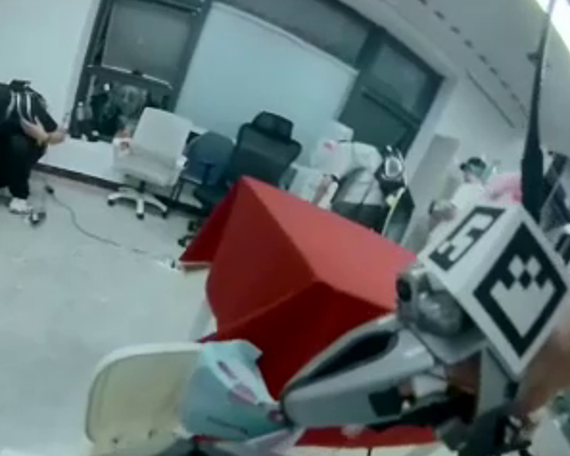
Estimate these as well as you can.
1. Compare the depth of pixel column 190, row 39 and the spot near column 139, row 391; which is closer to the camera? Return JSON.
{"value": "spot near column 139, row 391"}
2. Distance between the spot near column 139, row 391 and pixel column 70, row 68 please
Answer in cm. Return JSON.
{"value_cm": 285}
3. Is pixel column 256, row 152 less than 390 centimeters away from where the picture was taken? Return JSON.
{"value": true}
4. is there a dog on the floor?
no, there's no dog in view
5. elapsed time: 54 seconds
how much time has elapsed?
54 seconds
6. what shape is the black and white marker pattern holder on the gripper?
it's shaped like a cube, with flat square faces.
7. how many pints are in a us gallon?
8 pints
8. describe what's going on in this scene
it's a tilted, slightly blurry view of a room with a pale floor, office chairs and a few people around the edges. a big red angular object fills the middle, with a grey gripper and a light blue item in front of it. there are dark-framed windows or panels along the back wall.
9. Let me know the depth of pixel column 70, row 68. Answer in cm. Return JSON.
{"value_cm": 201}
